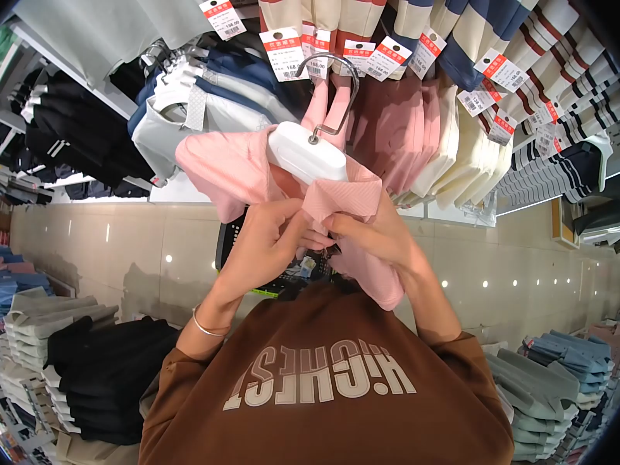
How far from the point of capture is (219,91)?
45.8 centimetres

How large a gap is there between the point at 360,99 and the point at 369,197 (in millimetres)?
753

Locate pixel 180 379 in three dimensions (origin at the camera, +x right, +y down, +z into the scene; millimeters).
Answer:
(-161, 187, 224)

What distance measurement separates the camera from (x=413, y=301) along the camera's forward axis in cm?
29.2

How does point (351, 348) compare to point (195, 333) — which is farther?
point (195, 333)

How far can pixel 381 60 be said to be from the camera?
0.283 metres

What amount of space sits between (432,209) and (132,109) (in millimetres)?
1556

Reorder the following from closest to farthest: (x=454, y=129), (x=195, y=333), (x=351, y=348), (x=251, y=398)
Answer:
(x=251, y=398), (x=351, y=348), (x=195, y=333), (x=454, y=129)

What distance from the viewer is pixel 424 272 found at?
25.4 centimetres

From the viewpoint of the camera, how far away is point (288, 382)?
7.74 inches

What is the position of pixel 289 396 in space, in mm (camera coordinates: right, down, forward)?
(-16, 149, 179)

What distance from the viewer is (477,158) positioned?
18.34 inches

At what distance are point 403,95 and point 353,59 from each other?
0.236 m

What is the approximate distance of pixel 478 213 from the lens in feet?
4.225

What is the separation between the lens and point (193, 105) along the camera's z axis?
0.431 m

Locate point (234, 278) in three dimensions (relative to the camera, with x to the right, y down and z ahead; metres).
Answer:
(-0.074, 0.046, 0.224)

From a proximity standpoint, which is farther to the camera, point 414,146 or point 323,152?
point 414,146

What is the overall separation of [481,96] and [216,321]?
0.516 metres

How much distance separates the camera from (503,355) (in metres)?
0.898

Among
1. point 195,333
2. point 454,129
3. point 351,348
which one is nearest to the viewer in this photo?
point 351,348

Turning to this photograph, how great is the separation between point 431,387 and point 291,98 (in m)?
0.721

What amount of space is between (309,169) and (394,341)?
0.243 metres

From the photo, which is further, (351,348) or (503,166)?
(503,166)
